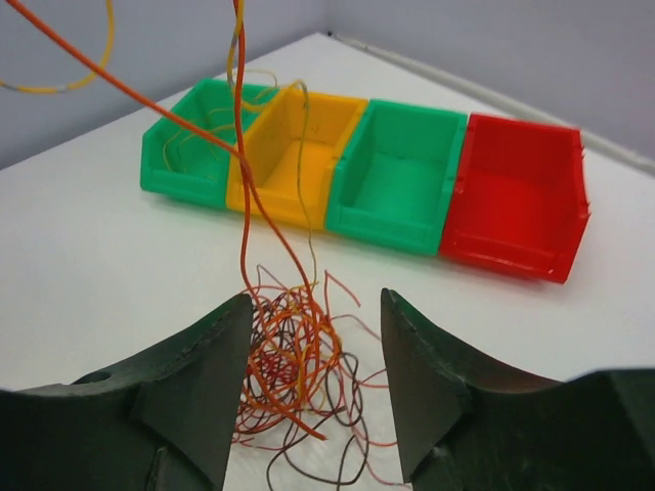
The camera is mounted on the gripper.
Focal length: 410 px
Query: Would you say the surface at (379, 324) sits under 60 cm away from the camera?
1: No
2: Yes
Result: 2
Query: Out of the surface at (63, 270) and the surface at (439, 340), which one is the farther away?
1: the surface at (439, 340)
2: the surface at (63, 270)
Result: 2
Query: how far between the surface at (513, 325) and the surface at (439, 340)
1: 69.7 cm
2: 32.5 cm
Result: 2
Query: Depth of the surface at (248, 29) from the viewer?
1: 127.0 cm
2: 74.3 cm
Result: 2
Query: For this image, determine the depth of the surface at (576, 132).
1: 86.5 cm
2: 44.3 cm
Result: 2
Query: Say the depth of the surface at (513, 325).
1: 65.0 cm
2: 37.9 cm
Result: 2
